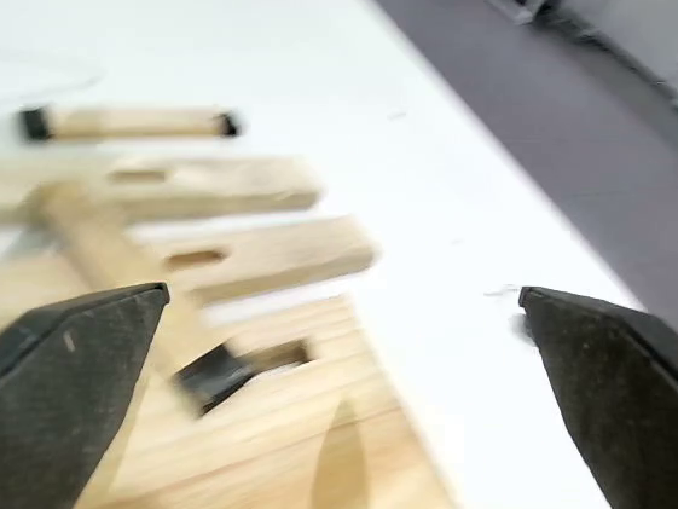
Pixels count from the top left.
1. Estimate how far from the lens the point at (179, 435) is.
About 12.8 centimetres from the camera.
2. Quick one: depth of the point at (596, 410)?
That's 7.5 centimetres.
3. What distance is the point at (64, 356) from the camera at?
About 7.0 centimetres from the camera.
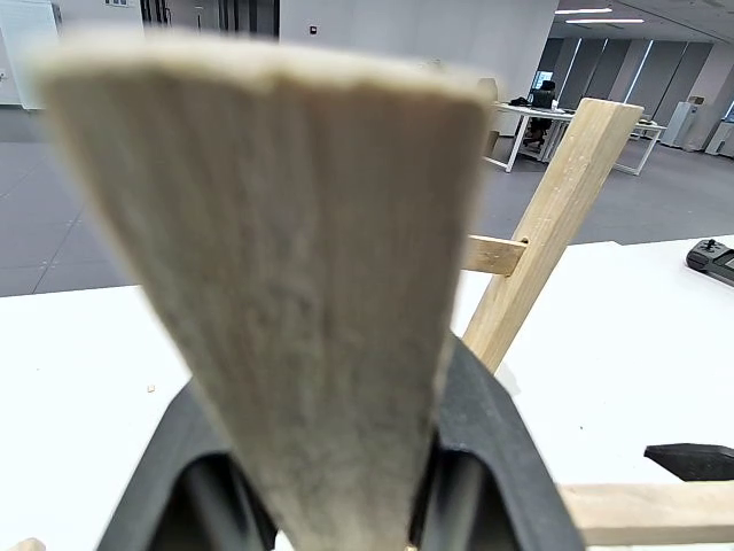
4. Estimate how far from the lens the point at (338, 67) is.
About 3.8 centimetres from the camera.
5. Quick one: depth of the point at (211, 444)?
That's 6.1 centimetres.
6. What distance is the point at (322, 397) from the camera at?
About 5.5 centimetres from the camera.
